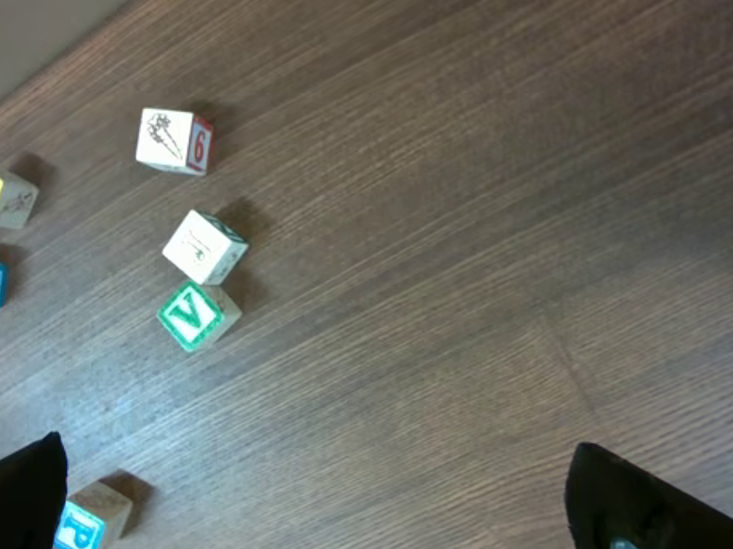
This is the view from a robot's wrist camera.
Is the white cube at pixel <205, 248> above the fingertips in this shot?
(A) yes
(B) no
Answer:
A
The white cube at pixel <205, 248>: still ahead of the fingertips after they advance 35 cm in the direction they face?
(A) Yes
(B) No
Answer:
B
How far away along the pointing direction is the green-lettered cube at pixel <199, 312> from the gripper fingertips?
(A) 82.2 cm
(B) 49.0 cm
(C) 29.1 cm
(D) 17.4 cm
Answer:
D
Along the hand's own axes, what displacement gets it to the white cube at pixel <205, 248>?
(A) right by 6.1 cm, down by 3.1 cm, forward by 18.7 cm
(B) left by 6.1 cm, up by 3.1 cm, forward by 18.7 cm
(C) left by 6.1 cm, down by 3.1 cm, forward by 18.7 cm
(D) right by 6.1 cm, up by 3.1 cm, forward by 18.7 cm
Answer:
C
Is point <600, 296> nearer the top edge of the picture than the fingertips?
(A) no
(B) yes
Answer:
B
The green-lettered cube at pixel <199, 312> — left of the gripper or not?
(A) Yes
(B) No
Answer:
A
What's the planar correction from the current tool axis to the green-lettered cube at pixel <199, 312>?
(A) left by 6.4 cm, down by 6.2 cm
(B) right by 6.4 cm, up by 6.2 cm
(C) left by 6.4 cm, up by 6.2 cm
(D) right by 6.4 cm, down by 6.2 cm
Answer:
A
